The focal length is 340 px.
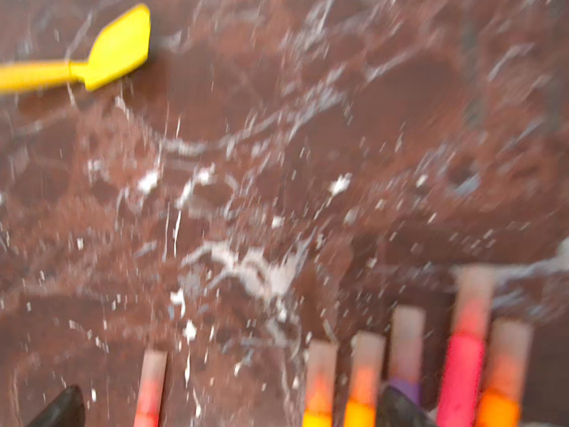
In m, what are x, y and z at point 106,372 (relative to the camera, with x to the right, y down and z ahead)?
(-0.130, 0.109, 0.227)

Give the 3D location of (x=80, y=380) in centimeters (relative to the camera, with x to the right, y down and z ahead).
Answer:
(-15.1, 11.6, 22.8)

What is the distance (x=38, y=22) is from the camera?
391 millimetres

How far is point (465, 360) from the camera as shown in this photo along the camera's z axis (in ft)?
0.634

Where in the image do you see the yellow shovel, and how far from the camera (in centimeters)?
(118, 50), 31.9 centimeters

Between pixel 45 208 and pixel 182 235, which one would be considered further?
pixel 45 208

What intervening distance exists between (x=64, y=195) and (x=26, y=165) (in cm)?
7.1

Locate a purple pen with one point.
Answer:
[406, 388]

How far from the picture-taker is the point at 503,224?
0.744 feet

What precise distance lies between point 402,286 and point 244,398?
0.117 m

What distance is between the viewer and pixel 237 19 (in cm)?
32.4

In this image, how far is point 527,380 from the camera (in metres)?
0.198

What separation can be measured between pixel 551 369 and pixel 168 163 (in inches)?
10.78

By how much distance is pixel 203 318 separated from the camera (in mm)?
231

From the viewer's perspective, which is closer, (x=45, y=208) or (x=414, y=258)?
(x=414, y=258)

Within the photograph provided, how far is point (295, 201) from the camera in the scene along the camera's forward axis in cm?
25.1

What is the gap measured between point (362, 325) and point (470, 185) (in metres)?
0.108

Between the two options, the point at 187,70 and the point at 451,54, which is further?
the point at 187,70

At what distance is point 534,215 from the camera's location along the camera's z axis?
226 millimetres

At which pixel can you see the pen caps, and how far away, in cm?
[321,355], 21.0 cm
